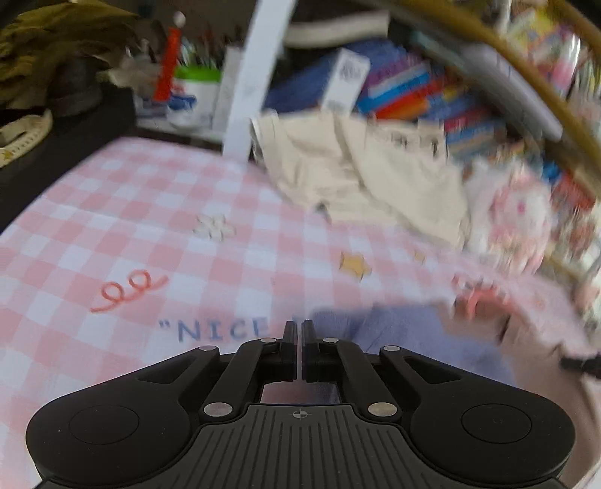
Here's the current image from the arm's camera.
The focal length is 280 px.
farther target (pixel (479, 365), pixel (502, 105))	Pixel (502, 105)
pixel (479, 219) distance from viewpoint	36.0 cm
true distance pixel (502, 105) to pixel (479, 219)	19.7 cm
depth at pixel (214, 27)	39.3 cm
closer: pixel (518, 334) or pixel (452, 167)	Pixel (518, 334)
pixel (395, 275) distance from viewpoint	28.1 cm
